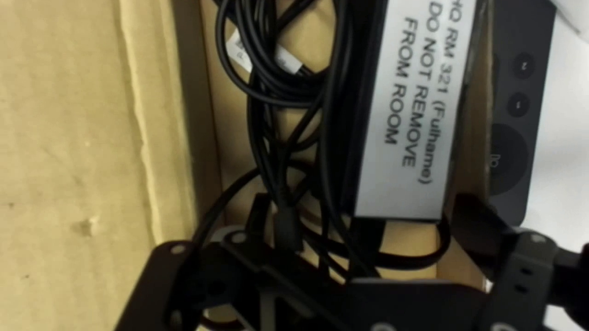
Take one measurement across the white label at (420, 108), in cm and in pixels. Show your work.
Actual size ≈ 3.0 cm
Edge pixels: (372, 101), (456, 114)
Size in the image = √((456 - 372)² + (114 - 101)²) = 85 px
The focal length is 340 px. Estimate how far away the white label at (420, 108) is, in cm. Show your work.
Depth = focal length × actual size / size in the image = 340 × 3.0 / 85 = 12.0 cm
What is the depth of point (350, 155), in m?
0.119
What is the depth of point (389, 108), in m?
0.114
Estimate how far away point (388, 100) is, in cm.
11.4
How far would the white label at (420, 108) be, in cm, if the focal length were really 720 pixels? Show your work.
Depth = focal length × actual size / size in the image = 720 × 3.0 / 85 = 25.4 cm
